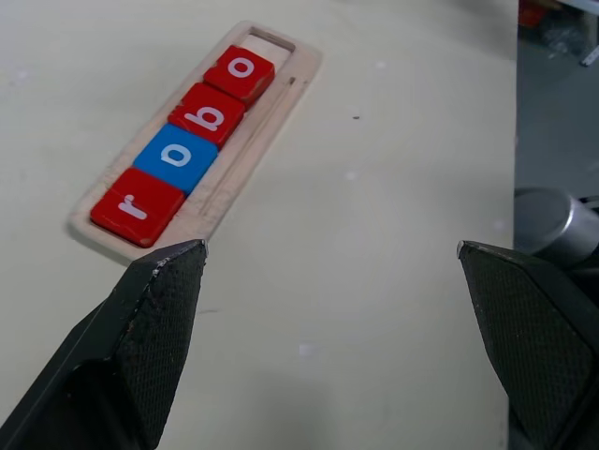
From the lens, the surface at (x=499, y=74) is about 26.0 centimetres away.
From the lens, the surface at (x=548, y=197) is about 34.6 centimetres away.
From the lens, the surface at (x=548, y=282) is about 7.1 centimetres away.
From the lens, the surface at (x=331, y=17) is about 25.9 centimetres away.
